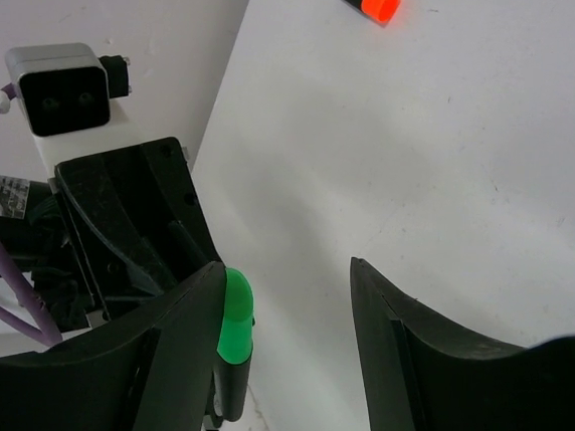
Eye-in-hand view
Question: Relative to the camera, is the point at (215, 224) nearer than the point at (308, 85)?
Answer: Nope.

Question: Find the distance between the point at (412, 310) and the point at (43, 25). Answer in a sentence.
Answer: I'd say 0.670 meters.

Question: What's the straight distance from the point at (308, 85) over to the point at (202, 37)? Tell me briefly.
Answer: 0.313 meters or so.

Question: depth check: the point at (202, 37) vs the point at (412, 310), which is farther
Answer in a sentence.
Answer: I'd go with the point at (202, 37).

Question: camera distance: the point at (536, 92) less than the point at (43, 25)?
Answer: Yep.

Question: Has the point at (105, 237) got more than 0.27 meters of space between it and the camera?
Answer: Nope.

